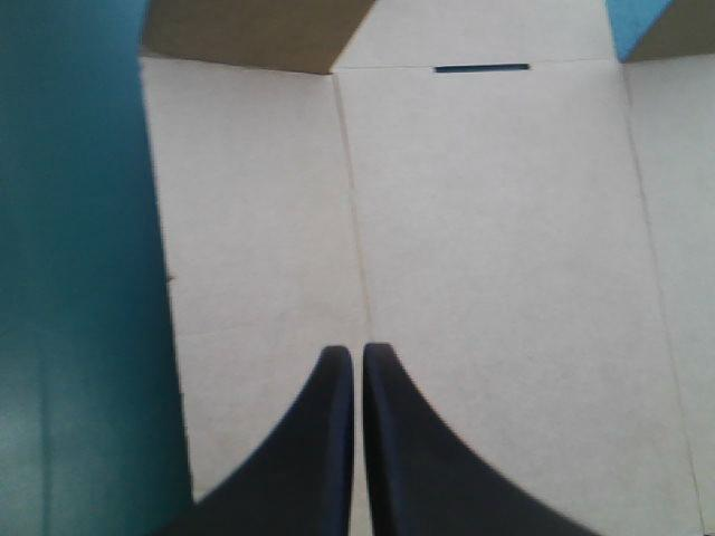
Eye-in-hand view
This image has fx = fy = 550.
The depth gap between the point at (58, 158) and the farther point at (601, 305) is 5 centimeters.
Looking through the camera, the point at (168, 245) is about 28 centimeters away.
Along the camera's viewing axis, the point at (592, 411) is 32 centimeters out.
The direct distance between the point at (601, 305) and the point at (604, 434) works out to 7 centimeters.
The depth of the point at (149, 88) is 28 centimeters.
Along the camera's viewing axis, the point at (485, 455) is 30 centimeters out.
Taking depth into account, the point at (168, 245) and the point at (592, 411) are 25 centimeters apart.
